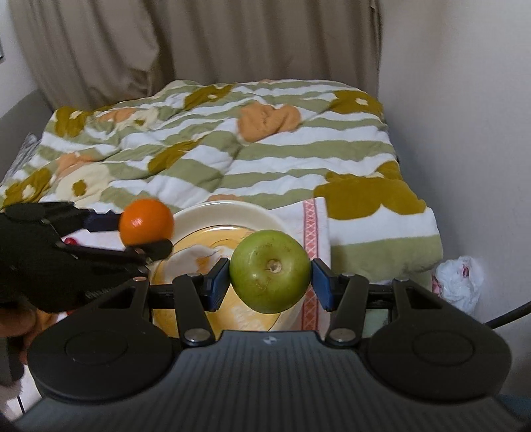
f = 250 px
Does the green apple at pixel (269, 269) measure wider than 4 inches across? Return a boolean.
false
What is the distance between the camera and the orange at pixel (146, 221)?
19.6 centimetres
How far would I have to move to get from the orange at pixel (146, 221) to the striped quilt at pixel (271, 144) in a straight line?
60.7 centimetres
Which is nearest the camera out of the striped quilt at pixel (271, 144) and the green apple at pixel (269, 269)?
the green apple
